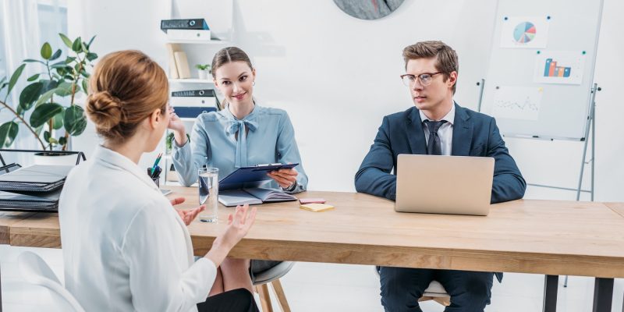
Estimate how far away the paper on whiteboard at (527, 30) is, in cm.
296.7
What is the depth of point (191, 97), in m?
3.42
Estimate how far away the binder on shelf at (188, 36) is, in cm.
338.7
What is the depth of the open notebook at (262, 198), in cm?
163.2
